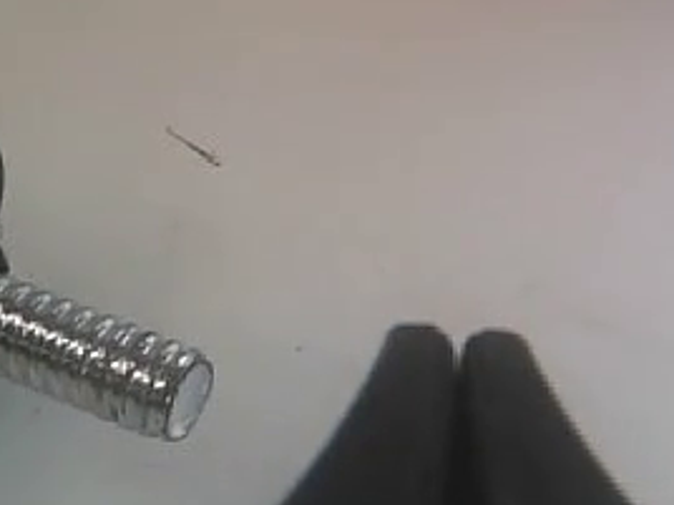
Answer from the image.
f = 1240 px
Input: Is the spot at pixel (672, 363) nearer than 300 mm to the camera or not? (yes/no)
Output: No.
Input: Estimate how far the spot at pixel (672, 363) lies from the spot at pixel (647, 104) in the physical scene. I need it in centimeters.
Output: 17.8 cm.
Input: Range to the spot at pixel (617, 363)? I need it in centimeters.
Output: 40.5 cm.
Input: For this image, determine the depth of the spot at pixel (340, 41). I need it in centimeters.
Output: 58.2 cm.
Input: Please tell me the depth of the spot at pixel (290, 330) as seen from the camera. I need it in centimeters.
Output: 41.1 cm.
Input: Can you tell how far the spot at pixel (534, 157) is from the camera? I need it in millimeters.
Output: 506 mm.
